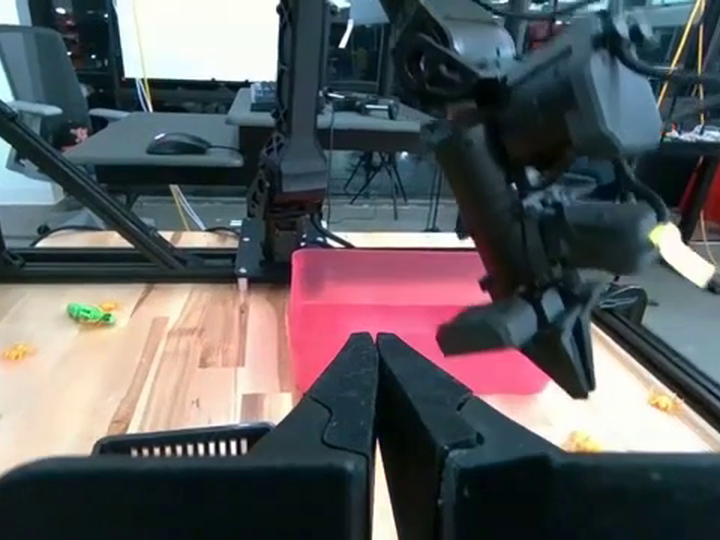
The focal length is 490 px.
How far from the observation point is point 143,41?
8.631 feet

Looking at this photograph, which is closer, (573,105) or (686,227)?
(573,105)

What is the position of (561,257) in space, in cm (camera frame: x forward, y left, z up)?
(30.6, -12.3, 0.8)

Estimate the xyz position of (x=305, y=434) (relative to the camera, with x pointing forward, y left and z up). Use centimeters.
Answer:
(6.2, 0.7, -2.1)

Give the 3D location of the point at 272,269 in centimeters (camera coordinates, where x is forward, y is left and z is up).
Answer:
(62.3, 11.4, 0.1)

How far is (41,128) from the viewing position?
223.5 centimetres

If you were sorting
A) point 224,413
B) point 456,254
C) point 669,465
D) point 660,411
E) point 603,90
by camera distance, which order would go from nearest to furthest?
point 669,465
point 603,90
point 224,413
point 660,411
point 456,254

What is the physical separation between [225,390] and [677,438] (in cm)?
39.0

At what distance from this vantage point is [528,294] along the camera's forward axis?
31.6cm

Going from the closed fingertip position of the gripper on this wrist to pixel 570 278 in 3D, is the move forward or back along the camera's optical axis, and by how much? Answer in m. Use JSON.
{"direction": "forward", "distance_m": 0.202}

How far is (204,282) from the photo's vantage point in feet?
2.015

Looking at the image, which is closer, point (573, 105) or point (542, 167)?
point (573, 105)

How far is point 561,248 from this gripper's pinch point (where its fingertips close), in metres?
0.230

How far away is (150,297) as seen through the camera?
0.569m

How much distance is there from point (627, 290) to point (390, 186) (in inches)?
120.98

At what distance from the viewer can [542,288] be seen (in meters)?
0.312

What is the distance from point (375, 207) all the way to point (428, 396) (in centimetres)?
349.6

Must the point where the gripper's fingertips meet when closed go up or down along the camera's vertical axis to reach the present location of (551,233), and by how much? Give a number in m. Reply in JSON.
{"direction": "up", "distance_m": 0.041}

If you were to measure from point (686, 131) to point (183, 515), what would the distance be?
9.888 ft

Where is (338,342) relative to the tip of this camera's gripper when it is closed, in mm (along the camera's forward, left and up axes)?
(309, 24, -44)

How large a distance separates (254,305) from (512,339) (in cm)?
36.3

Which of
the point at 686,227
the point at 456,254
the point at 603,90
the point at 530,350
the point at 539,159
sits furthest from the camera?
the point at 686,227

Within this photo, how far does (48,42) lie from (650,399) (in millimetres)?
2945

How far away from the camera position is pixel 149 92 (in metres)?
2.759

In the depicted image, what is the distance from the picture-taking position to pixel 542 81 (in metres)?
0.270

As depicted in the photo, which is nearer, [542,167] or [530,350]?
[542,167]

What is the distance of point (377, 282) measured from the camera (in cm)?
60.3
